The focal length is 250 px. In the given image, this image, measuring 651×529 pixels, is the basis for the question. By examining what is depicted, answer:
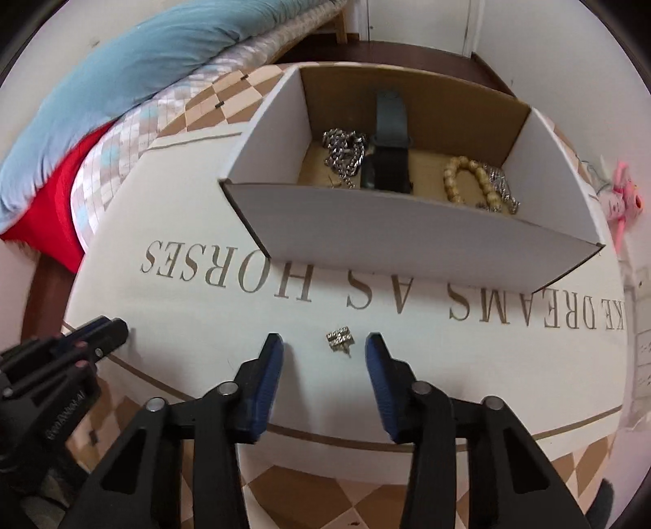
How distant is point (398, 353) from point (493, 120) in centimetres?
17.9

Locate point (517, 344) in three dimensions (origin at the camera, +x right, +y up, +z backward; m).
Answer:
(0.119, -0.041, -0.115)

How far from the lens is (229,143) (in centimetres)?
20.4

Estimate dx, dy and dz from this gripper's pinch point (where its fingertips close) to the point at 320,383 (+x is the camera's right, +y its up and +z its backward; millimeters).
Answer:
(-3, -19, 7)

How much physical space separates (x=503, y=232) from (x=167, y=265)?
0.203 metres

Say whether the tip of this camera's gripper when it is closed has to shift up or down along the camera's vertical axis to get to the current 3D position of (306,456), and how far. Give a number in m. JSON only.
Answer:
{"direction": "down", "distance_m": 0.059}

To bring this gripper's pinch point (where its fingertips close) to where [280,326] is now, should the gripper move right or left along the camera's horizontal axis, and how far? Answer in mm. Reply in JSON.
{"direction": "left", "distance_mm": 25}

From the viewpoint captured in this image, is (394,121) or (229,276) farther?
(229,276)

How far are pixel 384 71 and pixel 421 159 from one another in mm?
76

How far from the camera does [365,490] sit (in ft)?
0.317

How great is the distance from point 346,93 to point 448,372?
0.190m

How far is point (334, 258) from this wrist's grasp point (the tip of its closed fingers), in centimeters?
4.6

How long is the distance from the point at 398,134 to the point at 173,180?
201 millimetres

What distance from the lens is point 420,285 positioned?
0.446ft

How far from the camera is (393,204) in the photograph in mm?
81

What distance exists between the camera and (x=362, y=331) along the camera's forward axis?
13.1cm

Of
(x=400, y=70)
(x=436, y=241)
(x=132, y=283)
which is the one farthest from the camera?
(x=132, y=283)

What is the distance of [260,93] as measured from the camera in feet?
0.787

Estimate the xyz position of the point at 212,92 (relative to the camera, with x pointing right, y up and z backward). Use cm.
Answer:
(-16.2, 27.1, -26.7)

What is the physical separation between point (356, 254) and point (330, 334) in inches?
1.74

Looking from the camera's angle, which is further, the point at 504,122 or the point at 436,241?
the point at 504,122

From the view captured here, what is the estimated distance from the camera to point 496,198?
14.4 centimetres

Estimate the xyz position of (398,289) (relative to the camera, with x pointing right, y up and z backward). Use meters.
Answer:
(0.042, -0.007, -0.137)

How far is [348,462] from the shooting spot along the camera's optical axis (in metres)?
0.104

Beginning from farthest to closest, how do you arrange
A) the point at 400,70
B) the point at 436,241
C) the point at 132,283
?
the point at 132,283 → the point at 400,70 → the point at 436,241

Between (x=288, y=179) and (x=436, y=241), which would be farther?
(x=288, y=179)

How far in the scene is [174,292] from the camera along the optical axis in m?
0.151
